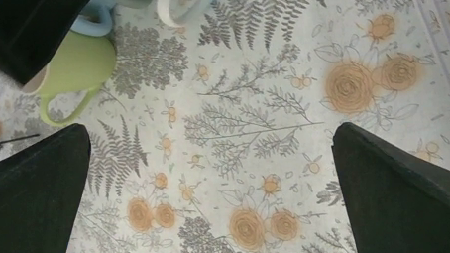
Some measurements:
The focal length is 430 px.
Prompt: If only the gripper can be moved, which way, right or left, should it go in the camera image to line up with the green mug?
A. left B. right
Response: A.

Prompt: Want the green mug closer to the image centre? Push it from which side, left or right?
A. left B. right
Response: A.

